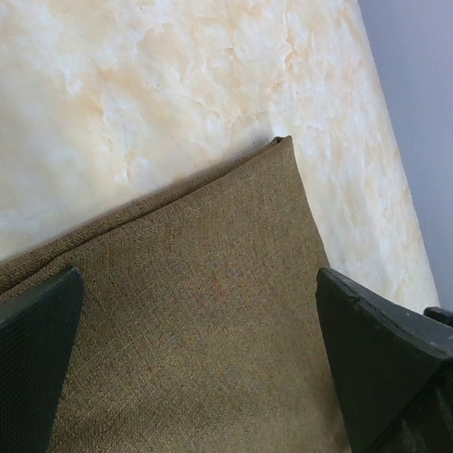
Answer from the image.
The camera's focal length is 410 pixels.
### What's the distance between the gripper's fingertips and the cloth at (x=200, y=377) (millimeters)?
73mm

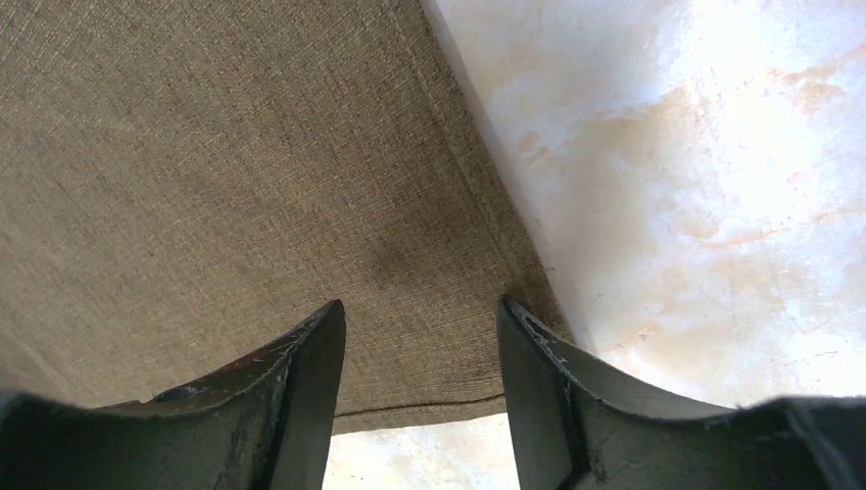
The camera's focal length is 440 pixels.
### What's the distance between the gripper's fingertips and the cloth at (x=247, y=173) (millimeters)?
81mm

